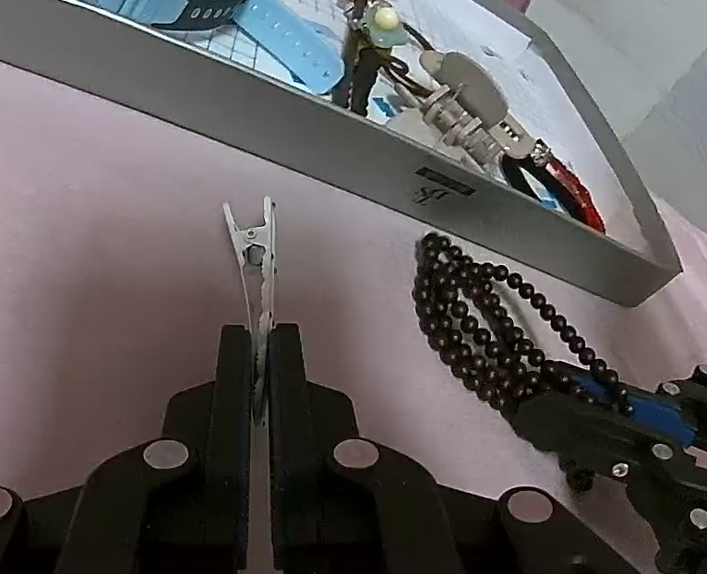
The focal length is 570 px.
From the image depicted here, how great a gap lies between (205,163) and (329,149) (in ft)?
0.13

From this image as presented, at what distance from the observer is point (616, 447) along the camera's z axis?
15.4 cm

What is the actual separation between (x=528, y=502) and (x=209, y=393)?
5.6cm

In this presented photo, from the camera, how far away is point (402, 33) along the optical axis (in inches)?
9.78

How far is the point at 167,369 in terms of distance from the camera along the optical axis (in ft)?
0.41

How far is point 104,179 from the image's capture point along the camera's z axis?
141 millimetres

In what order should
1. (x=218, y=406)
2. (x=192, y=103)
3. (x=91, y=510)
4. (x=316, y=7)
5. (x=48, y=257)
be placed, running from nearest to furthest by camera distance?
(x=91, y=510) → (x=218, y=406) → (x=48, y=257) → (x=192, y=103) → (x=316, y=7)

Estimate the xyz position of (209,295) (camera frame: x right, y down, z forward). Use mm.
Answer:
(-36, 3, 141)

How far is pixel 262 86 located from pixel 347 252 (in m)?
0.06

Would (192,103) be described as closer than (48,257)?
No

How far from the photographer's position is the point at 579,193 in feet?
0.97

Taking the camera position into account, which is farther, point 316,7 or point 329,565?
point 316,7

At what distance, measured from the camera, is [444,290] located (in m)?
0.19

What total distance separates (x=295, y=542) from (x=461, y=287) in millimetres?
136

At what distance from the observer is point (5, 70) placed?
13.8 centimetres

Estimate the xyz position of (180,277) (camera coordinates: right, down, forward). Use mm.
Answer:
(-44, -2, 139)

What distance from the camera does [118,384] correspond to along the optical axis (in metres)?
0.12

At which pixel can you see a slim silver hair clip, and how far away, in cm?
[256, 264], 14.6 cm
